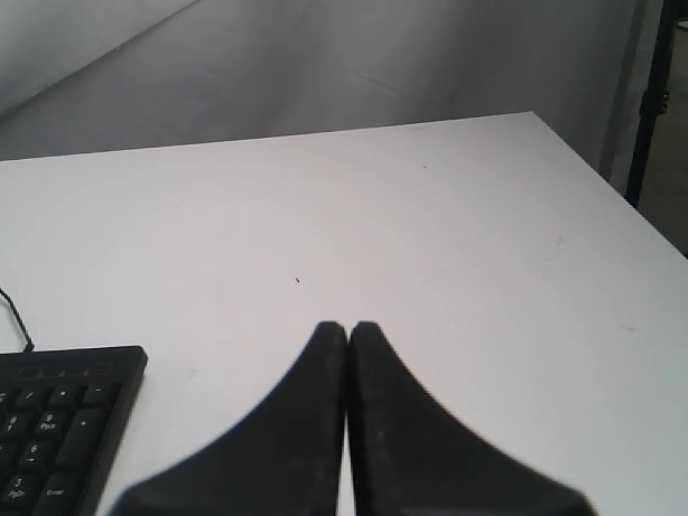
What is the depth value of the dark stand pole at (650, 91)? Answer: Roughly 86.7 centimetres
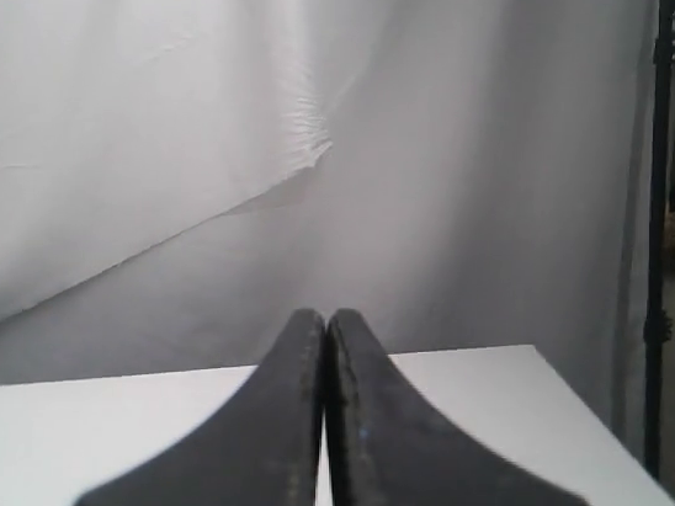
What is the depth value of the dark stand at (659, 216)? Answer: Roughly 90.1 centimetres
